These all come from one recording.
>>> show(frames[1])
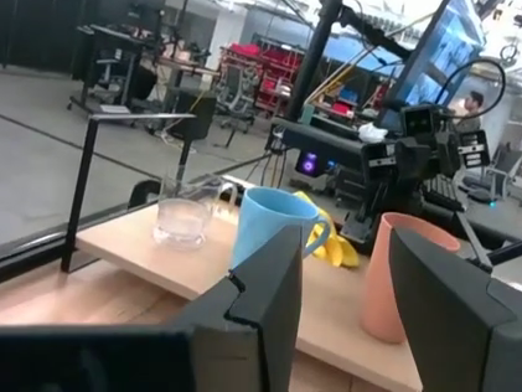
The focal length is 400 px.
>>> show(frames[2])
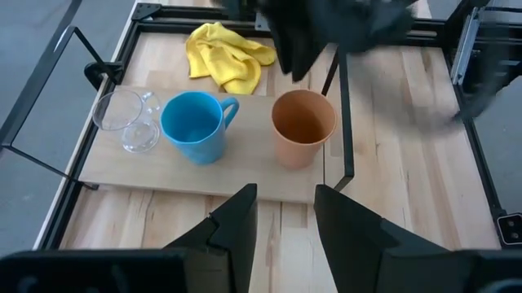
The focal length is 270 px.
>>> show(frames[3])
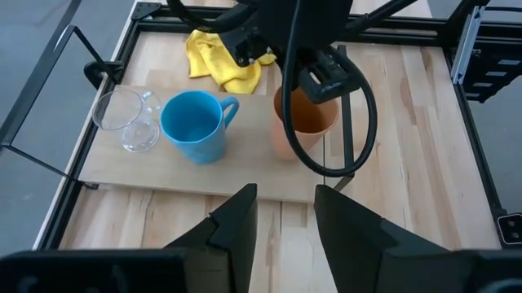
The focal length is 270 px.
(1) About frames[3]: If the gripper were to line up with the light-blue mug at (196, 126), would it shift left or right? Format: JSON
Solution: {"result": "left"}
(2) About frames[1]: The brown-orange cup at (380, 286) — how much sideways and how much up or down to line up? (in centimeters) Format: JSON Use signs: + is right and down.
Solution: {"right_cm": 6.7, "down_cm": 21.8}
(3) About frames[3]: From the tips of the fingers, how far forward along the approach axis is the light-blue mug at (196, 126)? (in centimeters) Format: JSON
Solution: {"result_cm": 34.4}
